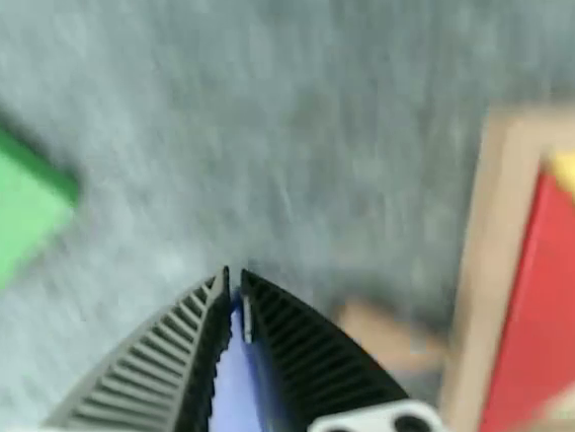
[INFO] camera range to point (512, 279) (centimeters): 12
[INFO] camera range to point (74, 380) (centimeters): 15
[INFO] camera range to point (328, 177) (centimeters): 11
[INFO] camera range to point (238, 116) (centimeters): 11
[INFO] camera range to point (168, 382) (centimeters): 8
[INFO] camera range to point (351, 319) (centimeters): 13
